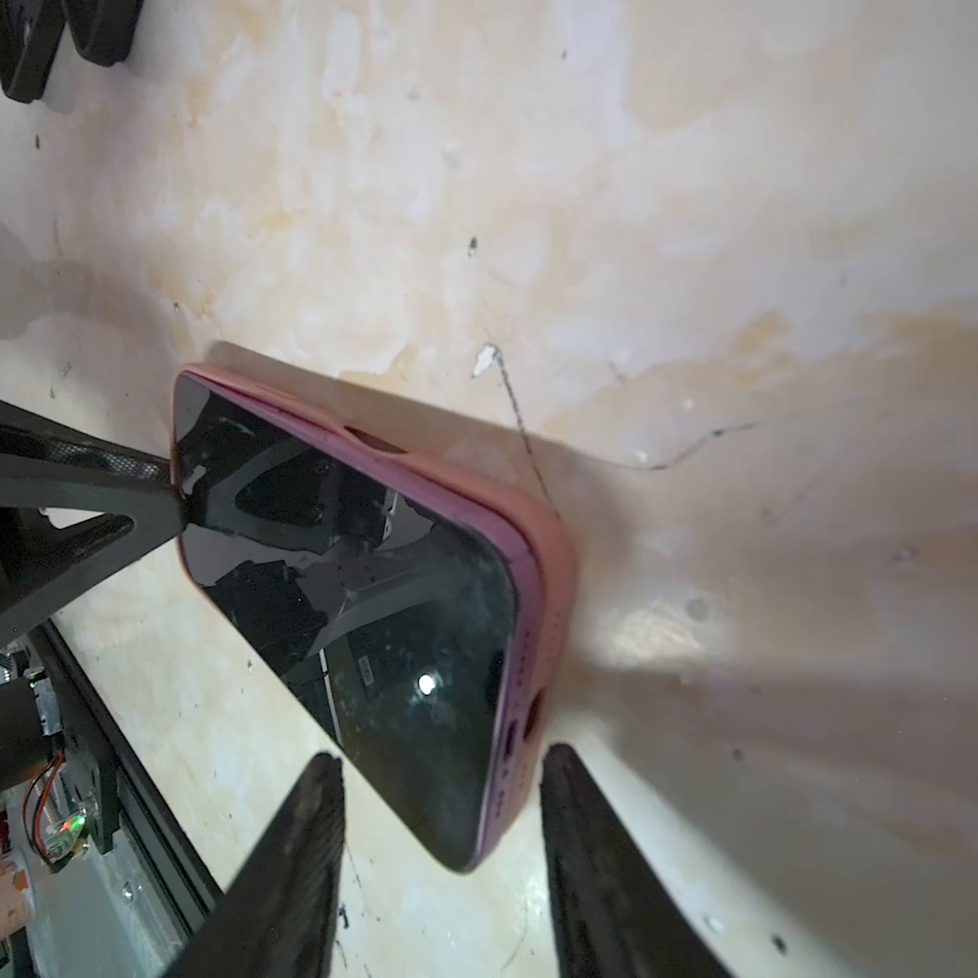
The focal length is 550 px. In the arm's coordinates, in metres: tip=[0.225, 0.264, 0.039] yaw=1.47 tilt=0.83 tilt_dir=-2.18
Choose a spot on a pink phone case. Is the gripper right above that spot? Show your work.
Pink phone case: at (523, 527)
Spot straight below the gripper: (468, 751)
Offset right in the picture ≈ 0.008 m
Offset up in the picture ≈ 0.040 m
Picture right, in the arm's axes = (cos(yaw), sin(yaw)) = (cos(1.47), sin(1.47)) = (0.101, 0.995)
Picture up, in the arm's axes = (-sin(yaw), cos(yaw)) = (-0.995, 0.101)
Move = offset right × picture right + offset up × picture up = 0.008 × (0.101, 0.995) + 0.040 × (-0.995, 0.101) = (-0.039, 0.012) m
Target = tip + move = (0.225, 0.264) + (-0.039, 0.012) = (0.186, 0.276) m
Length of the move = √((-0.039)² + 0.012²) = 0.041 m
Lined up (within 0.02 m)? 0.041 ≥ 0.02, so no
